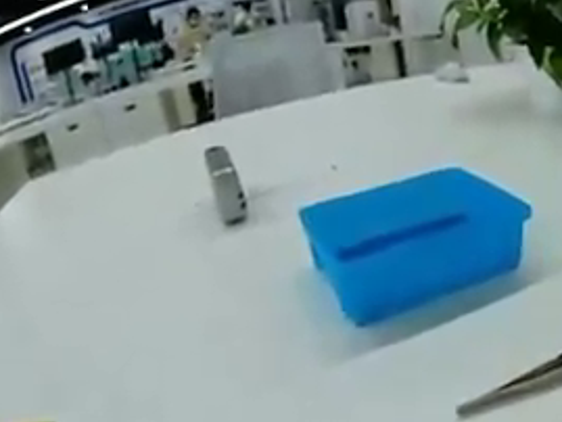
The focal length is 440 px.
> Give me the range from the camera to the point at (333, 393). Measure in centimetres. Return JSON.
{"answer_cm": 26.7}
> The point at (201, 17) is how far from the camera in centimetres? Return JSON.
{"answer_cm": 477.1}
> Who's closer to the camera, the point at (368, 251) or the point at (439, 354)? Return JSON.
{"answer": "point at (439, 354)"}
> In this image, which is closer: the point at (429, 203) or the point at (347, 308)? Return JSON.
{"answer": "point at (347, 308)"}
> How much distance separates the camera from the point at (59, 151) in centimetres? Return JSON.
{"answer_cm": 246.4}
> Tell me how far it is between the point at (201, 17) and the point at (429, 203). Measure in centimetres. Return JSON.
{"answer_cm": 502.0}
